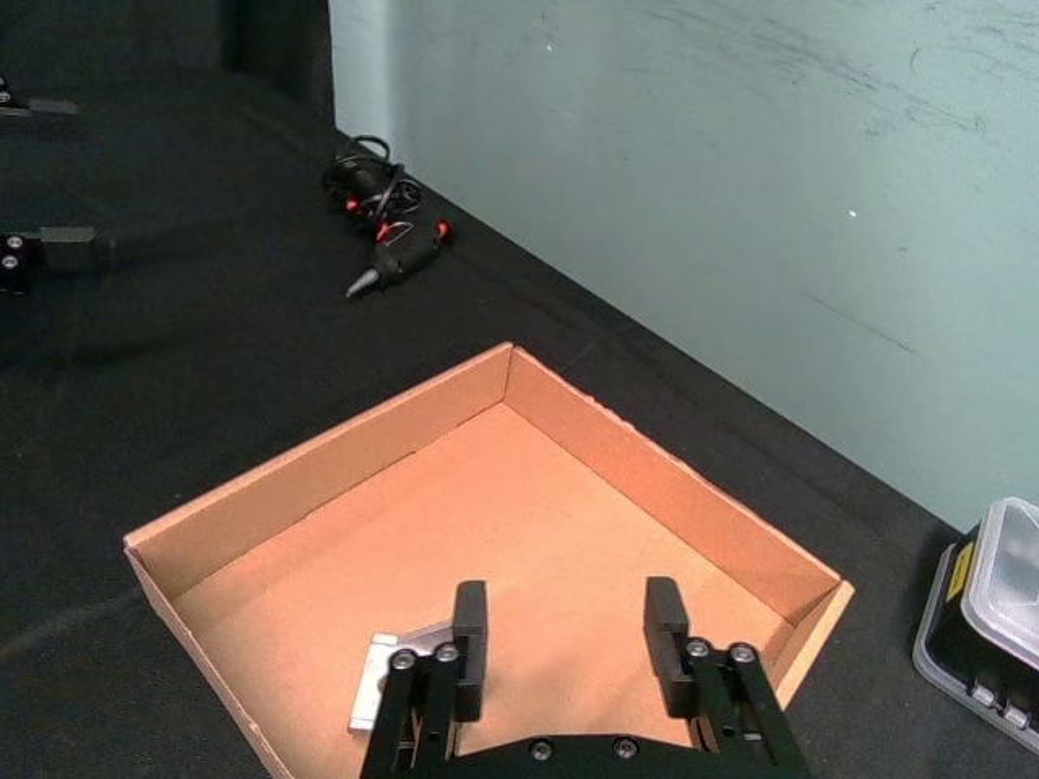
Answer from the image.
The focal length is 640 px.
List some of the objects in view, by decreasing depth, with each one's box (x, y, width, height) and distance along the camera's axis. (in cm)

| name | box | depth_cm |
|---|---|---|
| black soldering iron | [346, 214, 105, 85] | 43.9 |
| open cardboard box | [125, 344, 727, 435] | 26.1 |

